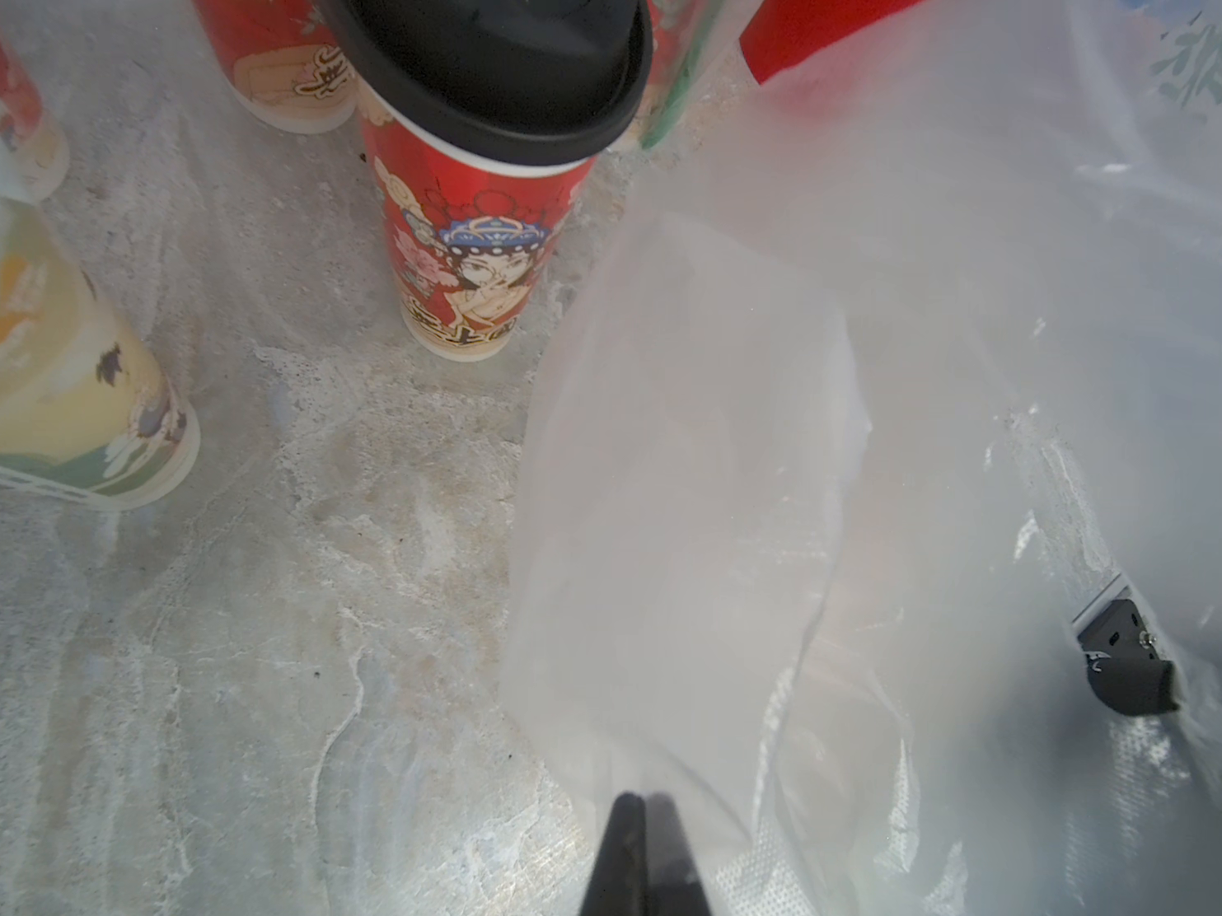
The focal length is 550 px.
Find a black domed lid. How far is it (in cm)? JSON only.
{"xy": [513, 75], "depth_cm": 13.3}
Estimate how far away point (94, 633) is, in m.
0.220
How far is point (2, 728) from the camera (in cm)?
20.6
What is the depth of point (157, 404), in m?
0.196
